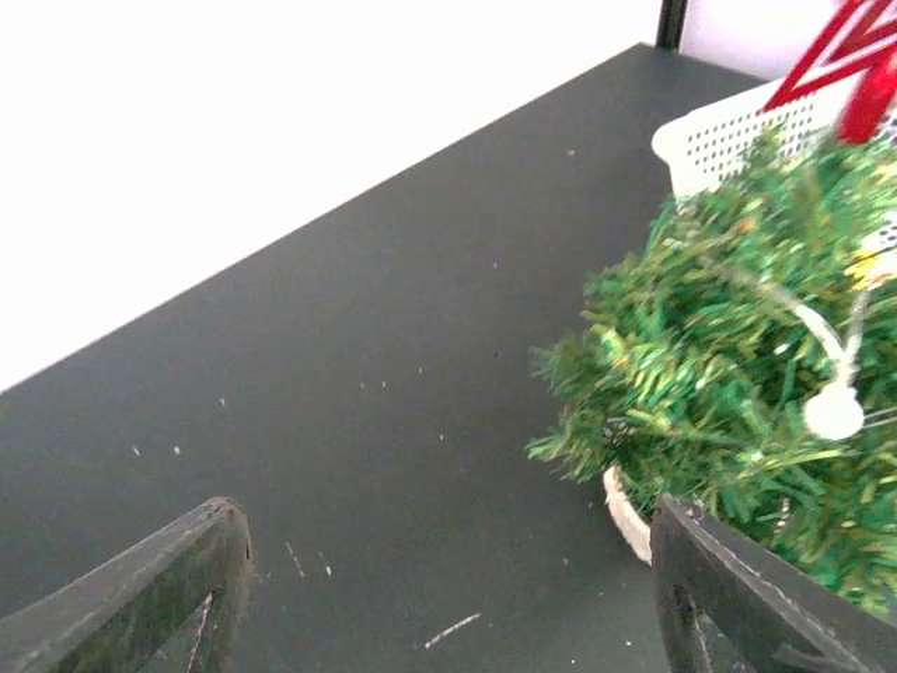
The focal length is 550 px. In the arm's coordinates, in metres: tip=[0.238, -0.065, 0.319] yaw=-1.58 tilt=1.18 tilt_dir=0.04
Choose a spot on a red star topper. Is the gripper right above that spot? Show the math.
Red star topper: pixel (861, 48)
Going straight down, the gripper lands: below the picture
Error right in the picture: about 0.120 m
Error up in the picture: about 0.129 m
Picture right, in the arm's axes = (cos(yaw), sin(yaw)) = (cos(-1.58), sin(-1.58)) = (-0.009, -1.000)
Picture up, in the arm's axes = (-sin(yaw), cos(yaw)) = (1.000, -0.009)
Move = error right * picture right + error up * picture up = 0.120 * (-0.009, -1.000) + 0.129 * (1.000, -0.009) = (0.128, -0.121) m
Goal = tip + move = (0.238, -0.065) + (0.128, -0.121) = (0.366, -0.186) m
Length of the move = sqrt(0.128^2 + (-0.121)^2) = 0.176 m
Lined up (within 0.02 m)? 0.176 >= 0.02, so no
